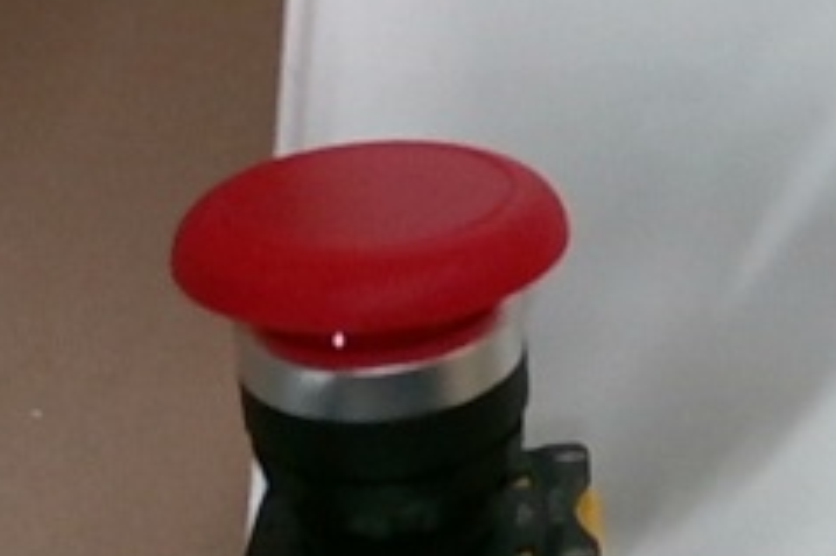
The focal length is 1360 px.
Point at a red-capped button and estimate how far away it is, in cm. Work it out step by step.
Position in the image: (365, 257)
Edges: (173, 270), (563, 237)
Size in the image = √((563 − 173)² + (270 − 237)²) = 391 px
Actual size ≈ 3.8 cm
Depth = focal length × actual size / size in the image = 1360 × 3.8 / 391 = 13.2 cm
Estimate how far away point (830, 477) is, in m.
0.290
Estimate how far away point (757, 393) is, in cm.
28.8
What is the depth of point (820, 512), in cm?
29.2
